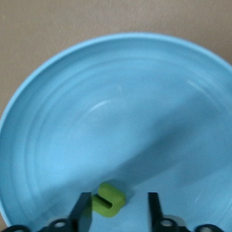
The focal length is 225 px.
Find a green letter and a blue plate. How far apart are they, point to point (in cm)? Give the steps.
Green letter: at (107, 199), depth ≈ 17.1 cm
Blue plate: at (189, 129), depth ≈ 16.7 cm
Difference in the image plane ≈ 8.2 cm
Depth difference = 17.1 - 16.7 = 0.4 cm
Distance = √(difference in the image plane² + depth difference²) = √(8.2² + 0.4²) = 8.2 cm
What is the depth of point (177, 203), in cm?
18.3
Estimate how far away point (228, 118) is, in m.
0.16
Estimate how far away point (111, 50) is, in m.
0.14
